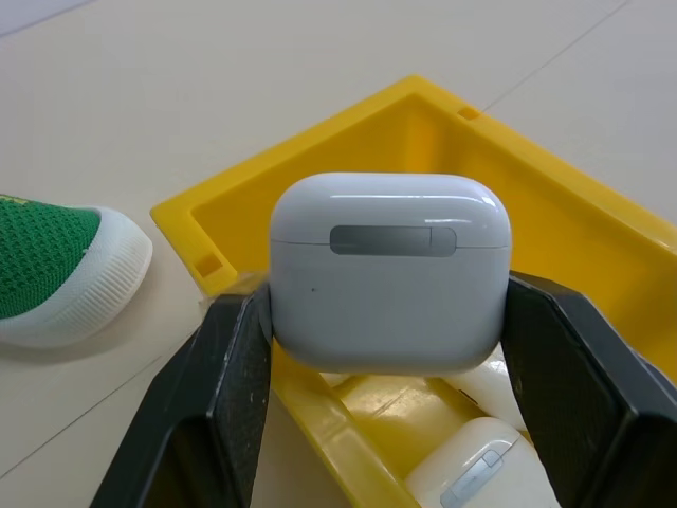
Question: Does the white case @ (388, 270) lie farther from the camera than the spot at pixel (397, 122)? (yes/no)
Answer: No.

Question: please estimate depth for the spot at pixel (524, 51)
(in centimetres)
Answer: Estimated at 33.0 centimetres.

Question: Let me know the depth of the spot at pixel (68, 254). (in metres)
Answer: It's 0.182 metres away.

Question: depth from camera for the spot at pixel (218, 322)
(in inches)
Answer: Roughly 2.9 inches from the viewpoint.

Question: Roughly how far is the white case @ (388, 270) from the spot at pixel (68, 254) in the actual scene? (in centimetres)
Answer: It's about 16.2 centimetres.

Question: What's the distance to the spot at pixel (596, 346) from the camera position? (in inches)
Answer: Depth: 2.4 inches.

